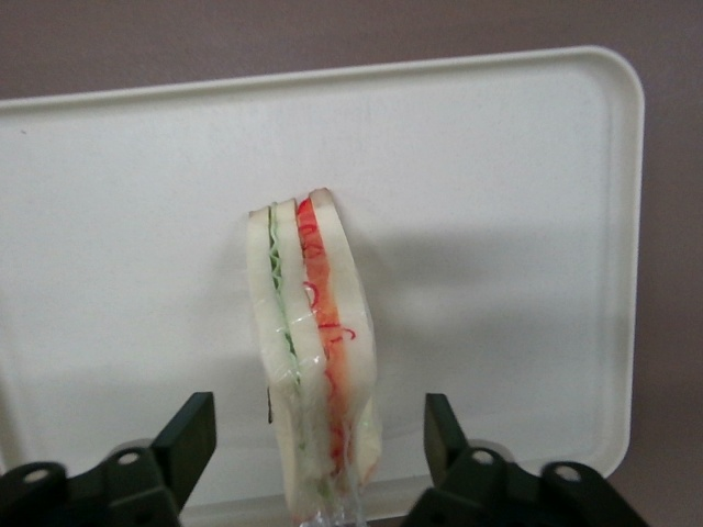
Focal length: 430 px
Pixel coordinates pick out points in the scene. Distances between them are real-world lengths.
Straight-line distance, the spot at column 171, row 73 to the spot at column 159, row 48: 0.5 inches.
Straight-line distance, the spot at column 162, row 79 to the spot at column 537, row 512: 9.5 inches.
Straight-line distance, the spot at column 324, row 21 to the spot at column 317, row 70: 1.0 inches.
